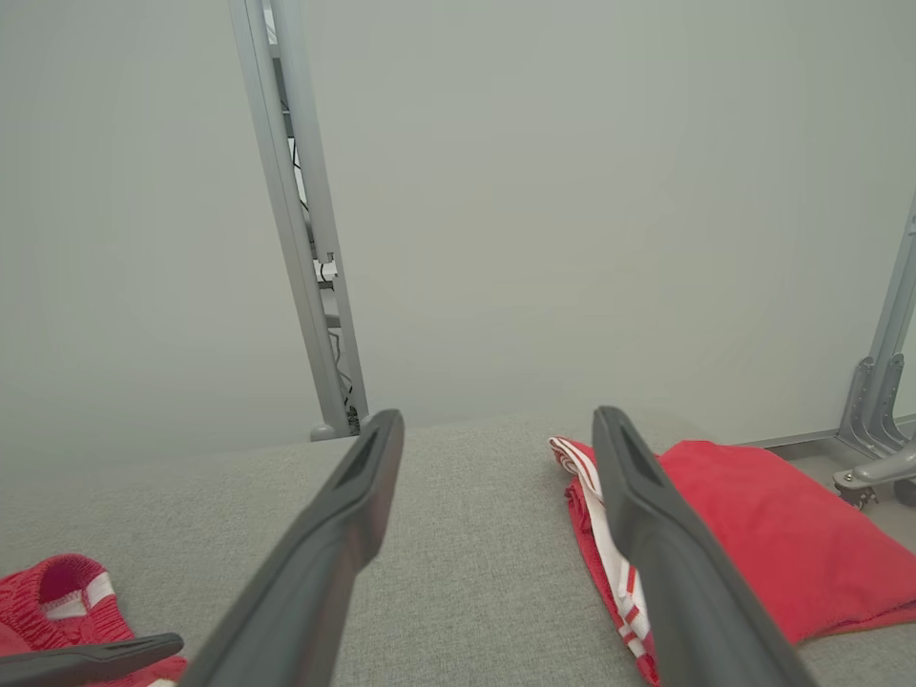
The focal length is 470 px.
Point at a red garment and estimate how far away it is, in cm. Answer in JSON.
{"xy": [838, 580], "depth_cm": 22.8}
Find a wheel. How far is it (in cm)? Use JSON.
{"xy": [914, 494], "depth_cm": 81.3}
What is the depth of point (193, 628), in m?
0.240
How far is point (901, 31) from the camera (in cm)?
71.4
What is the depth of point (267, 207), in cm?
62.9
